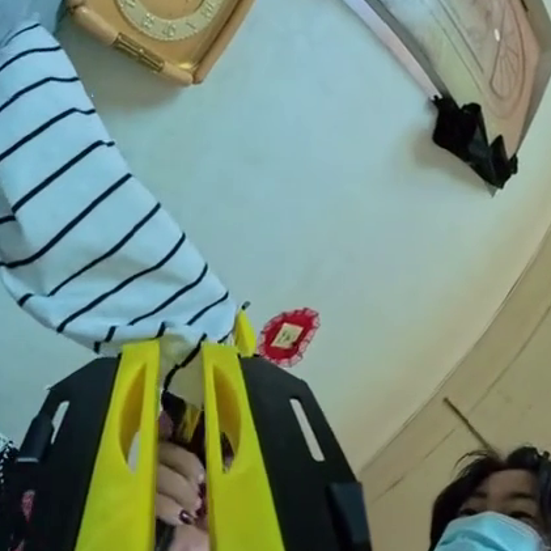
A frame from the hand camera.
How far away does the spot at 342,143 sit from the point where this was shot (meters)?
1.37m
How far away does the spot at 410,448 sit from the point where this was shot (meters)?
3.27m
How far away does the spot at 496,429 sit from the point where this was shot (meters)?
2.92m
